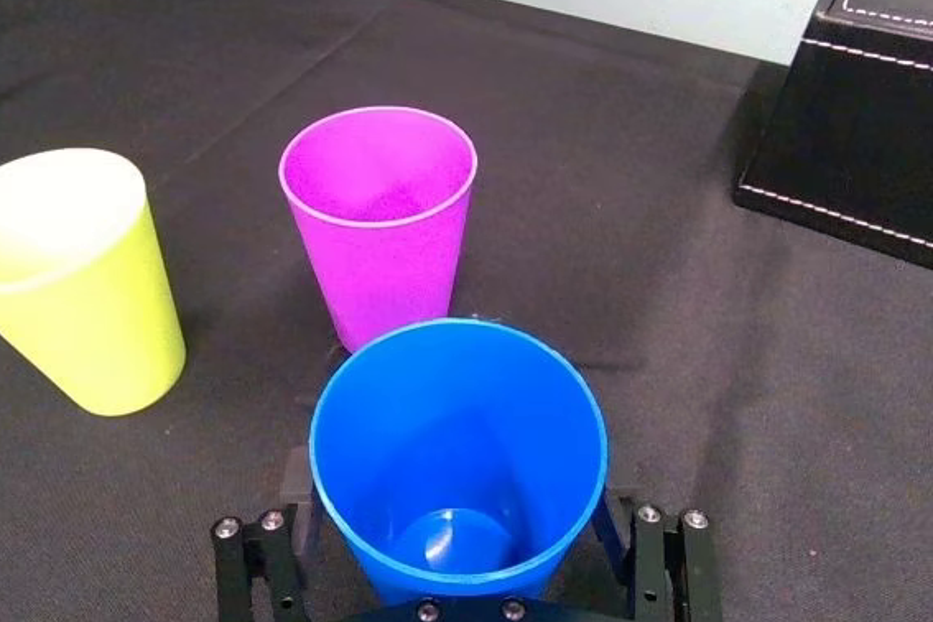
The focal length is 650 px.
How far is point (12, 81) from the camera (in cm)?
41.4
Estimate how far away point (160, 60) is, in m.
0.428
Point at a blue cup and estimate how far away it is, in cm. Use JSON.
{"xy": [459, 438], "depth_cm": 17.8}
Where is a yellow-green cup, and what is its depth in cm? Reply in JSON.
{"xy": [41, 244], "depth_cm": 22.5}
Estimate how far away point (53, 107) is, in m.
0.391
